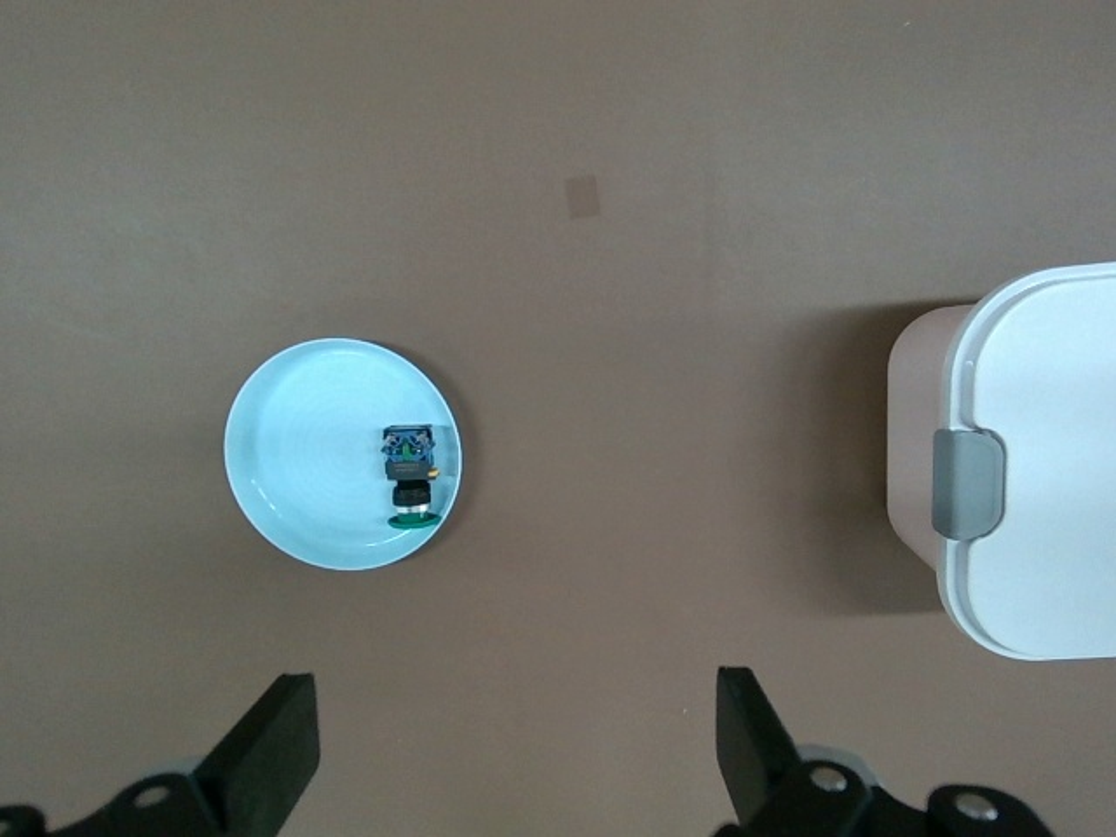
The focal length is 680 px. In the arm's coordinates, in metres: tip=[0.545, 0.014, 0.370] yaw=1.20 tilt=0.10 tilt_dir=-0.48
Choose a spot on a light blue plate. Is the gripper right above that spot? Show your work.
Light blue plate: at (311, 414)
Where the gripper would land: (555, 417)
Error right in the picture ≈ -0.192 m
Error up in the picture ≈ 0.007 m
Picture right, in the arm's axes = (cos(yaw), sin(yaw)) = (cos(1.20), sin(1.20)) = (0.362, 0.932)
Picture up, in the arm's axes = (-sin(yaw), cos(yaw)) = (-0.932, 0.362)
Move = error right × picture right + error up × picture up = -0.192 × (0.362, 0.932) + 0.007 × (-0.932, 0.362) = (-0.076, -0.176) m
Target = tip + move = (0.545, 0.014) + (-0.076, -0.176) = (0.469, -0.162) m
Distance to move = √((-0.076)² + (-0.176)²) = 0.192 m
Lined up (within 0.02 m)? 0.192 ≥ 0.02, so no
